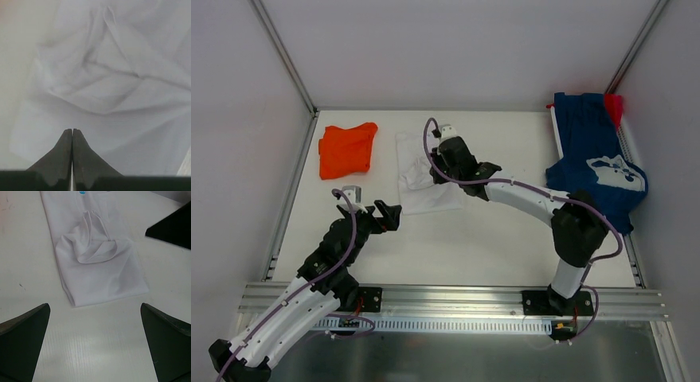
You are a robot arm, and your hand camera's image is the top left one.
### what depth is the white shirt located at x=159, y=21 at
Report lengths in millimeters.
292mm

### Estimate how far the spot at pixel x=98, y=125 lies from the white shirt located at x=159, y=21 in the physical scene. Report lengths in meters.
0.151m

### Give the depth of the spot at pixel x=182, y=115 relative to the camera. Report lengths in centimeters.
27.3cm

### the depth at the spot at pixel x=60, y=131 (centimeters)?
29.5cm

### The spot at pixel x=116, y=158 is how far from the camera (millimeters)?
278mm

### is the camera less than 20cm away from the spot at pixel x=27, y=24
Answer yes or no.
no

